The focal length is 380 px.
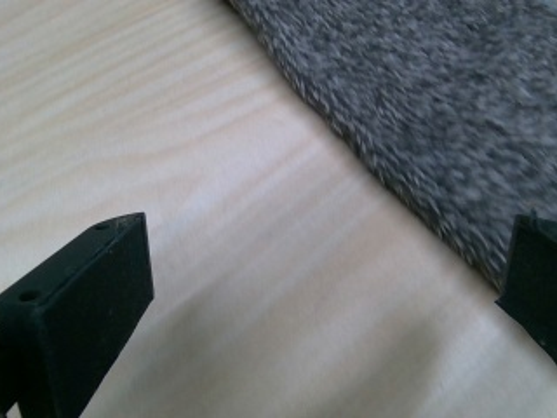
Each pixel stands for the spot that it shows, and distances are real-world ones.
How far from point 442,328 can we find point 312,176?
6.5 cm

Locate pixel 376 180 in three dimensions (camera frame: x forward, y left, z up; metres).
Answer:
(0.136, -0.036, 0.010)

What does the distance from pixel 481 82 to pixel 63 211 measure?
160 millimetres

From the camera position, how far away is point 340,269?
0.396 feet

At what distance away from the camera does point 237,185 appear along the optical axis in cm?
13.3

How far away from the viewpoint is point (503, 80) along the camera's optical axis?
0.146 m

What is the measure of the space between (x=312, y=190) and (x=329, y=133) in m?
0.027

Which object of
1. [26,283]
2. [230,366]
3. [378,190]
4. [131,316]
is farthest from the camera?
[378,190]

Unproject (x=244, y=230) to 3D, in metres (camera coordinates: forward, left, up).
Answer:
(0.125, 0.011, -0.007)

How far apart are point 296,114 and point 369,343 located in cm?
8.8

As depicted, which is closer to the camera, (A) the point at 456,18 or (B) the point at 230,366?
(B) the point at 230,366

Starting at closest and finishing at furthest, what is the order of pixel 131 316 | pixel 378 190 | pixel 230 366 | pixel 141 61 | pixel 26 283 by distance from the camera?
pixel 26 283 < pixel 131 316 < pixel 230 366 < pixel 378 190 < pixel 141 61

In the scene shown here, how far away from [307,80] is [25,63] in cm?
11.3

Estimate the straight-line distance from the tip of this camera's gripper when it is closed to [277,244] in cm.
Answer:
1.8

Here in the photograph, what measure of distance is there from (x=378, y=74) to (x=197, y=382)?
12.6 cm

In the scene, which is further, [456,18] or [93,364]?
[456,18]

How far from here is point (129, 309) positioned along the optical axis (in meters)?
0.083

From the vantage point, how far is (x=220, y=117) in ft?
0.478

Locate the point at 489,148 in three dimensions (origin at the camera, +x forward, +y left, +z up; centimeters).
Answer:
(13.1, -7.5, 2.1)

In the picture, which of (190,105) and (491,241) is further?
(190,105)

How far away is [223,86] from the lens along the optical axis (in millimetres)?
153

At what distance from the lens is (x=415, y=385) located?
106 millimetres

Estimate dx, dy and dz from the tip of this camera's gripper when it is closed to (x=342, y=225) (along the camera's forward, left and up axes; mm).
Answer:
(14, -8, 2)

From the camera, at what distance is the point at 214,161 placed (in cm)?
13.7

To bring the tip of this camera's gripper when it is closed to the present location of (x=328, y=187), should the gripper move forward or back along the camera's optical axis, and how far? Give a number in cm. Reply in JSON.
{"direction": "forward", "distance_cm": 2.1}

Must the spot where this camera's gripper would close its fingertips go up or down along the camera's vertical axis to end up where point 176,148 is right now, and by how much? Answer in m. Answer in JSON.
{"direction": "up", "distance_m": 0.029}

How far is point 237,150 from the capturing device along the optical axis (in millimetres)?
139
